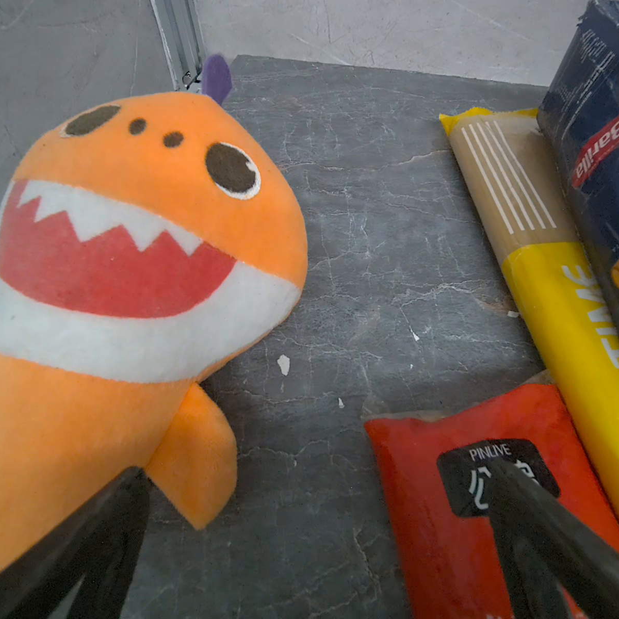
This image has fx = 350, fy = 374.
If the camera image were accidentally flipped horizontally once, which side of the gripper would the orange shark plush be on, right or left? right
The red-ended bag seen at (434, 456) would linger in the frame longest under a pan in which direction, left or right? right
Suppose I mirror this picture across its horizontal axis. Would the red-ended bag seen at (434, 456) then appear on the right or left? right
If the camera wanted to lean toward the orange shark plush, which way would it lean, right or left? left
